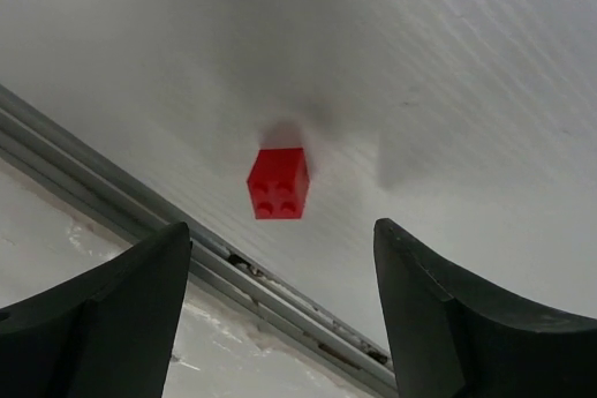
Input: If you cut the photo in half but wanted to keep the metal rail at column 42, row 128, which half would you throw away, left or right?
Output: right
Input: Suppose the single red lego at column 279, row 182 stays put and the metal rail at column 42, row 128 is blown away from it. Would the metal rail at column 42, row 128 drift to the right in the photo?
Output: no
